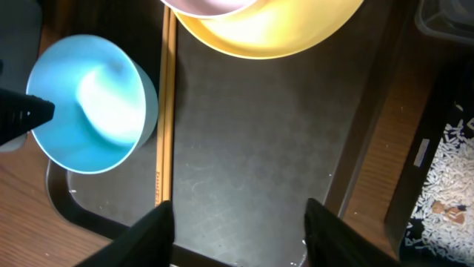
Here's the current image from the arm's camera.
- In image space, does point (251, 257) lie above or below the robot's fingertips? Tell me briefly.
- Point (251, 257) appears below the robot's fingertips in the photo.
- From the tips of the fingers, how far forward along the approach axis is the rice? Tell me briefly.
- 81 mm from the fingertips.
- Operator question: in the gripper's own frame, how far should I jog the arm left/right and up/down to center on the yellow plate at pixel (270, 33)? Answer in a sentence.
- Move 32 mm to the right and 63 mm up.
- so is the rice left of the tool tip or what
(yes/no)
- no
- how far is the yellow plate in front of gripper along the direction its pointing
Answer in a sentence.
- The yellow plate is 164 mm ahead.
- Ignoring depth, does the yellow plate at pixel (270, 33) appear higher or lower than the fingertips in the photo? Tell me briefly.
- In the photo, the yellow plate at pixel (270, 33) appears higher than the fingertips.
